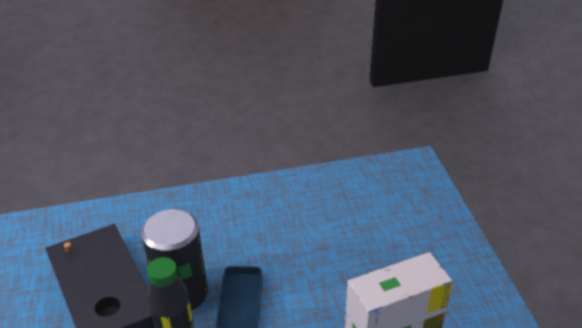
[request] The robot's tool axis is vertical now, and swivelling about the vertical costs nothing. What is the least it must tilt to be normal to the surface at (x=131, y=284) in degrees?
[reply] 0°
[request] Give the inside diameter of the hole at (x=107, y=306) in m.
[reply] 0.031 meters
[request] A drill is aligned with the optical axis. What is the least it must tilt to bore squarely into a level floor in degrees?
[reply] 50°
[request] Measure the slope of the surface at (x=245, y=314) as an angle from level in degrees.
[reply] 0°
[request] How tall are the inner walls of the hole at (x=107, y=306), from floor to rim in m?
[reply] 0.019 meters
